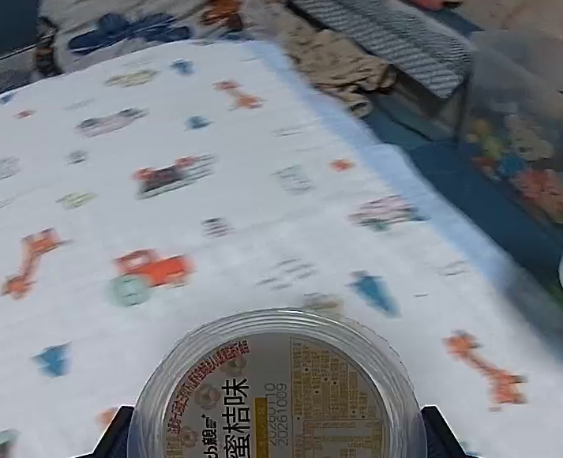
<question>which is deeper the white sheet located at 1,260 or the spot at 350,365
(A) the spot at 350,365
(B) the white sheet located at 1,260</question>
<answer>B</answer>
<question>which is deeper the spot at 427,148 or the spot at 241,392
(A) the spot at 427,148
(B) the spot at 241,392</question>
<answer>A</answer>
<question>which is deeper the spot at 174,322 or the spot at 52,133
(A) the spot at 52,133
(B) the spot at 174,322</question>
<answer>A</answer>
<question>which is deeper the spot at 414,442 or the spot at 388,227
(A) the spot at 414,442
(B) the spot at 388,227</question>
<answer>B</answer>
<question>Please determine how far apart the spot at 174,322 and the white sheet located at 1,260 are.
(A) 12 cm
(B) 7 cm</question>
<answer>A</answer>
